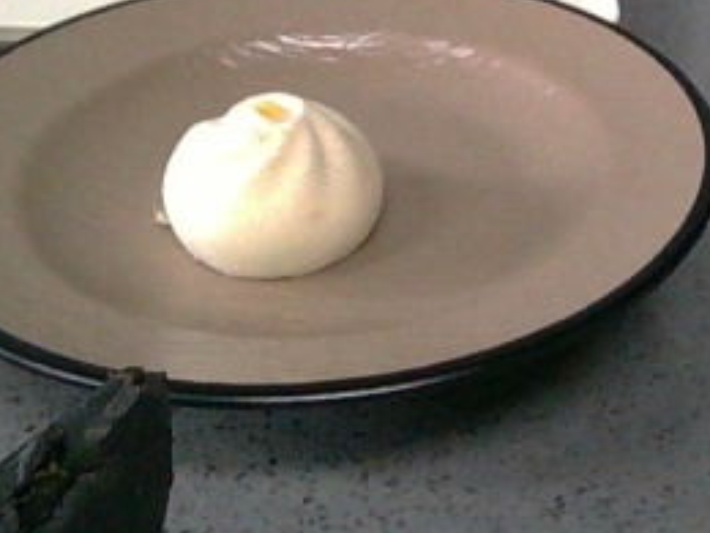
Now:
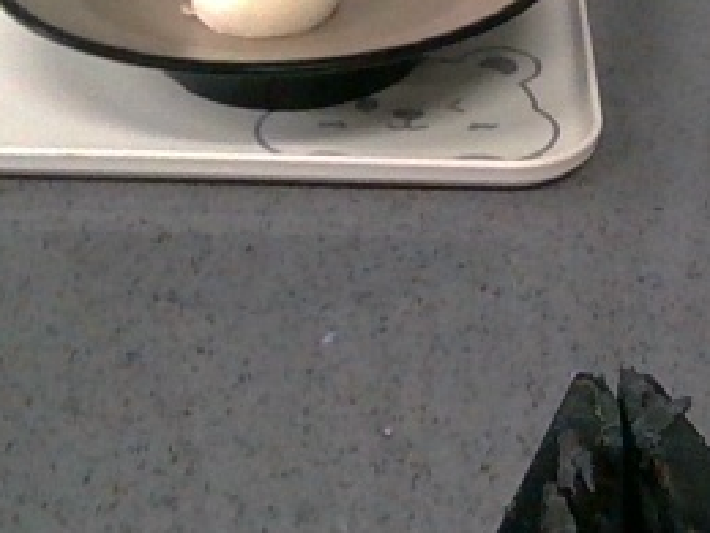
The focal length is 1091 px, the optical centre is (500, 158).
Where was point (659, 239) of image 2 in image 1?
hidden
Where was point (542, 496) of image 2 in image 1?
on the gripper
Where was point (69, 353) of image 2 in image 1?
hidden
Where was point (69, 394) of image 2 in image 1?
hidden
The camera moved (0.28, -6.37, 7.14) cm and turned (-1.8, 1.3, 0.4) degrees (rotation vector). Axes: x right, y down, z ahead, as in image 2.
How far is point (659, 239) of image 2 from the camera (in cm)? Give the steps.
Same point in image 1: hidden, so can't triangulate
Estimated depth ≈ 36.4 cm
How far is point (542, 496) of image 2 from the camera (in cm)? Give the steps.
Same point in image 1: it moves with the camera, so can't triangulate
Estimated depth ≈ 7.9 cm
